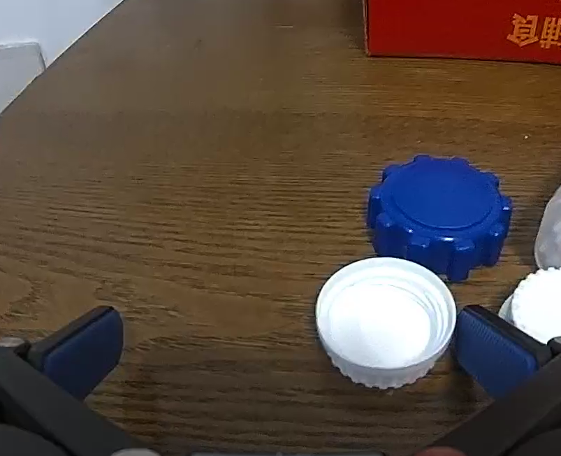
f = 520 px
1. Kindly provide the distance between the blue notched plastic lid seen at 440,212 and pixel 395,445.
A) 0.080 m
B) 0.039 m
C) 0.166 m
A) 0.080 m
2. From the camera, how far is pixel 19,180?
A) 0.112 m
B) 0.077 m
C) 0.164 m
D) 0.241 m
D) 0.241 m
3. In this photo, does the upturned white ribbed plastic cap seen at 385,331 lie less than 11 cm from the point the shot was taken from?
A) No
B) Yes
A) No
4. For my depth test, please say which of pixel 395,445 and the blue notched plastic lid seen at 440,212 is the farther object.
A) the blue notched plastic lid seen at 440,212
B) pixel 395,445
A) the blue notched plastic lid seen at 440,212
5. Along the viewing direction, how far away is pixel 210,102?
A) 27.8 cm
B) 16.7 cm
A) 27.8 cm
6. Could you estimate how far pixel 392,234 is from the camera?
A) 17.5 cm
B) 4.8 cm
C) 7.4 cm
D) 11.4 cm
A) 17.5 cm
